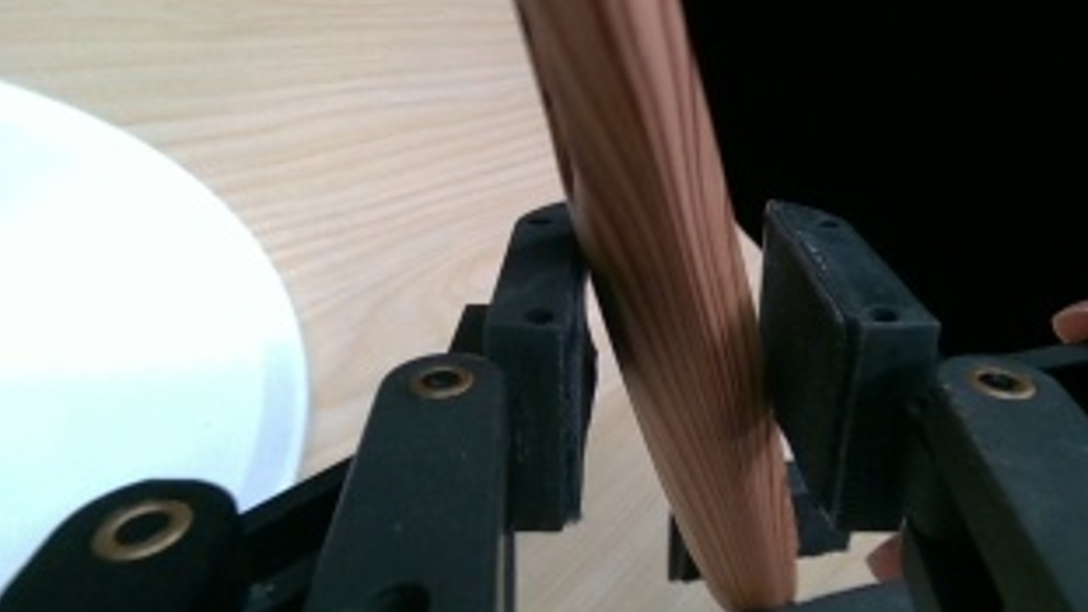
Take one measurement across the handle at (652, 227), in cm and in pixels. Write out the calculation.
Actual size ≈ 1.9 cm
Edge pixels: (581, 246), (730, 207)
Apparent size = sqrt((730 - 581)^2 + (246 - 207)^2) = 154 px
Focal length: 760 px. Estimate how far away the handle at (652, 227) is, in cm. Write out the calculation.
Distance = focal length * actual size / apparent size = 760 * 1.9 / 154 = 9.4 cm
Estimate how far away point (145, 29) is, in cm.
30.3
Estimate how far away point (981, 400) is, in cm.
7.1
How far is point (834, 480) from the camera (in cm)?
8.4
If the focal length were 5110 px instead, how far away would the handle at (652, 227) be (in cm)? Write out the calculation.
Distance = focal length * actual size / apparent size = 5110 * 1.9 / 154 = 63.0 cm
